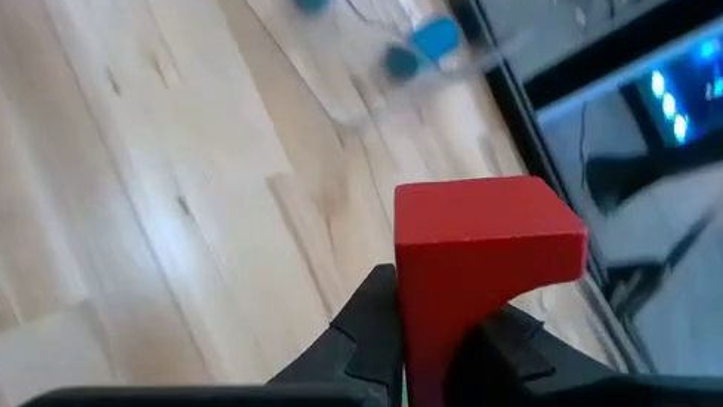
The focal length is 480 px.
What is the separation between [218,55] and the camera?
1.003 ft

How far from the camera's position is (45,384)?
8.49 inches

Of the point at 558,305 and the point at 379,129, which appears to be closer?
the point at 379,129

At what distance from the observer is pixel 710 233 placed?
2664mm

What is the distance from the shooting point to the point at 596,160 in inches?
83.75

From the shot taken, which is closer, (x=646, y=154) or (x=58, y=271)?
(x=58, y=271)

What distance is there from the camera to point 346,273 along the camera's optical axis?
31.4 cm

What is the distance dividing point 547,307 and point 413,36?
9.99 inches

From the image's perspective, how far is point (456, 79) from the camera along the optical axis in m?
0.426

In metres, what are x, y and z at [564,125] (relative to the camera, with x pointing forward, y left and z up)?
(2.139, -0.922, 0.356)

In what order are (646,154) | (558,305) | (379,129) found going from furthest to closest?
(646,154) → (558,305) → (379,129)

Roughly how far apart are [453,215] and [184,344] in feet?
0.688

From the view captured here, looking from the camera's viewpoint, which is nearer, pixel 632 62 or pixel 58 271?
pixel 58 271

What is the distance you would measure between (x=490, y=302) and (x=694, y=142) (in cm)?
218.6

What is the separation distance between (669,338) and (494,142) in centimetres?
224.8

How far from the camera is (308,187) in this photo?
0.315 metres

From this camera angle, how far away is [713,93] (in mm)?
2281

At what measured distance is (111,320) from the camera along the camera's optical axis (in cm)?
23.6

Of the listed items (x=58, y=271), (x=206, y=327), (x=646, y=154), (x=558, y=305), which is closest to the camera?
(x=58, y=271)

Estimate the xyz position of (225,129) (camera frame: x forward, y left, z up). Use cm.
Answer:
(29.5, 8.3, 4.5)

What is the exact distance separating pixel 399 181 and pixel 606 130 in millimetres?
2181

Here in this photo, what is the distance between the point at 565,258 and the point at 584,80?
153.0cm

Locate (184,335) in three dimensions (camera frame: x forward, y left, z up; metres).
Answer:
(0.252, 0.092, -0.069)
